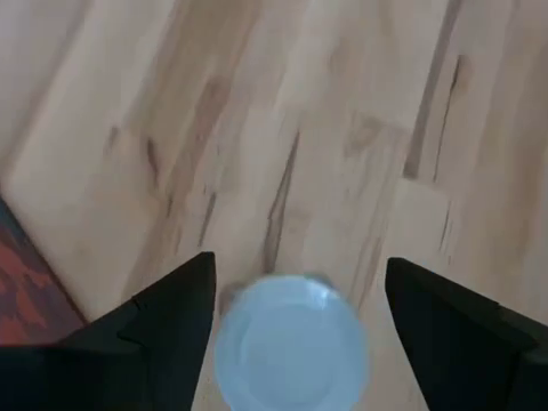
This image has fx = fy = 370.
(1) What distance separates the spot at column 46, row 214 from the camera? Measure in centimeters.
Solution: The camera is 21.1 centimeters from the spot at column 46, row 214.
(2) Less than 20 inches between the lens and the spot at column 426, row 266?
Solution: Yes
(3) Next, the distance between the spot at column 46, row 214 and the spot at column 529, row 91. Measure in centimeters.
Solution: About 31.8 centimeters.
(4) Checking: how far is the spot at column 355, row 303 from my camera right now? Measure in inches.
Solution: 8.5 inches.
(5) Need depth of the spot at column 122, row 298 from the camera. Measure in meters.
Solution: 0.206 meters from the camera.
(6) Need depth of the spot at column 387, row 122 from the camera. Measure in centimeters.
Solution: I'd estimate 23.9 centimeters.
